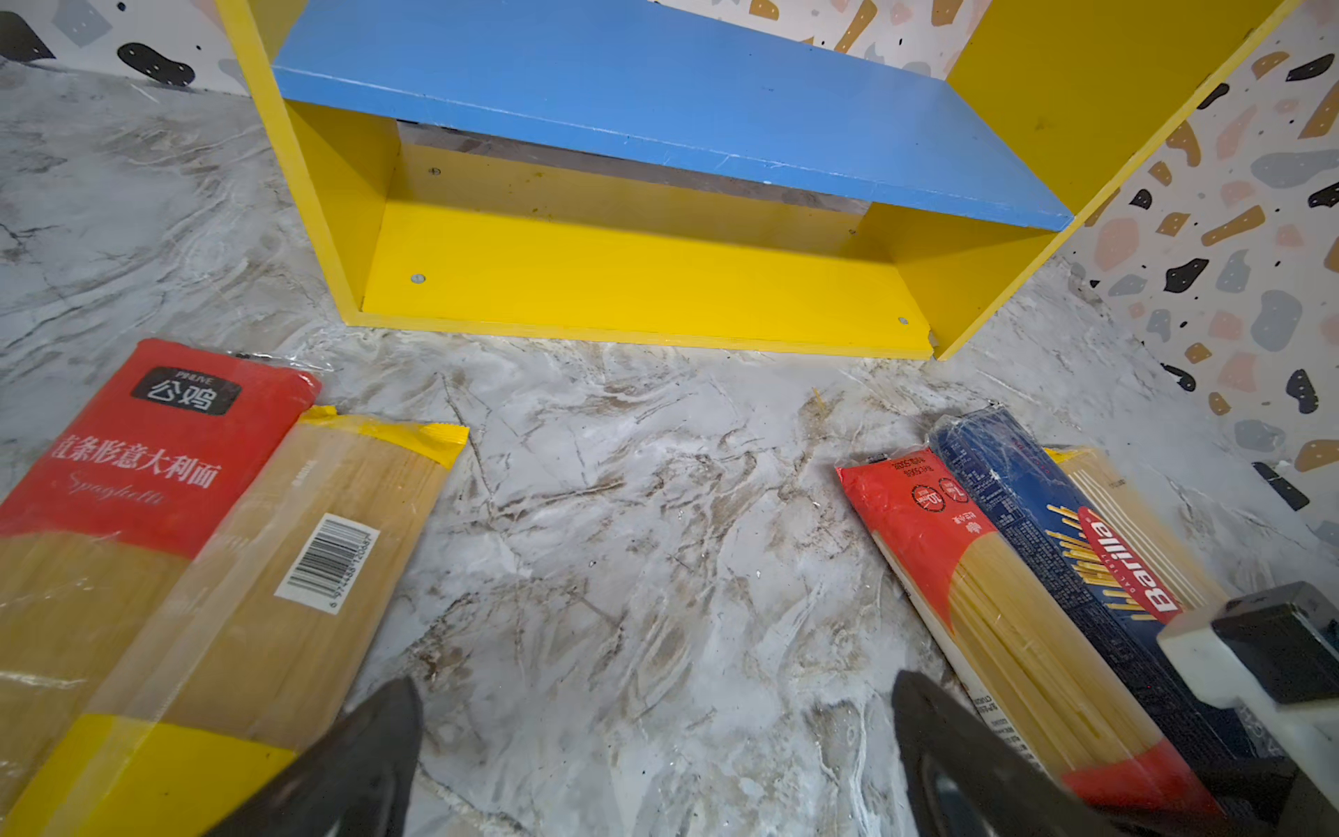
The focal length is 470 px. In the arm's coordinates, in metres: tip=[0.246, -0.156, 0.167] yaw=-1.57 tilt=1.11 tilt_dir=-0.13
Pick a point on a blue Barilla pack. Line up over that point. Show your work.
Blue Barilla pack: at (1113, 594)
Going straight down, the gripper lands at: (570, 766)
Offset right in the image ≈ 0.335 m
Offset up in the image ≈ 0.085 m
Image right, in the arm's axes = (cos(yaw), sin(yaw)) = (cos(-1.57), sin(-1.57)) = (0.001, -1.000)
Image up, in the arm's axes = (-sin(yaw), cos(yaw)) = (1.000, 0.001)
Move = offset right × image right + offset up × image up = 0.335 × (0.001, -1.000) + 0.085 × (1.000, 0.001) = (0.085, -0.335) m
Goal = tip + move = (0.246, -0.156) + (0.085, -0.335) = (0.331, -0.491) m
Length of the move = √(0.085² + (-0.335)²) = 0.346 m
Lined up before moving (within 0.02 m)? 0.346 ≥ 0.02, so no
